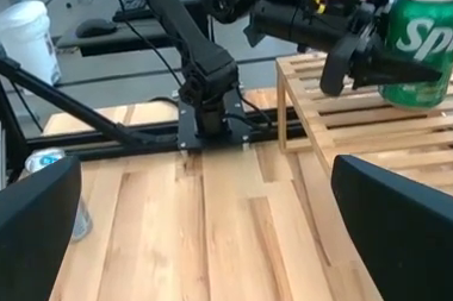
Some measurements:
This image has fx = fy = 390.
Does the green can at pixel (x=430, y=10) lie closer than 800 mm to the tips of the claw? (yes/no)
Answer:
yes
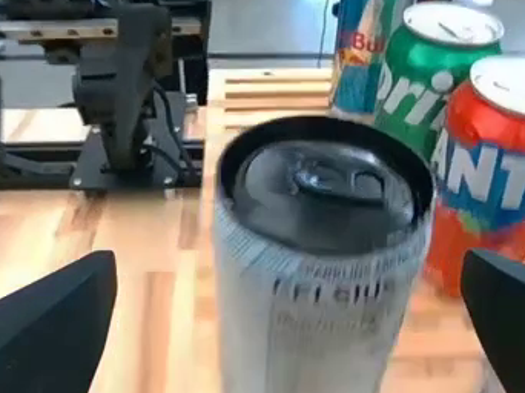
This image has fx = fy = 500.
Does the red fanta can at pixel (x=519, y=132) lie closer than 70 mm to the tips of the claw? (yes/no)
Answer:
no
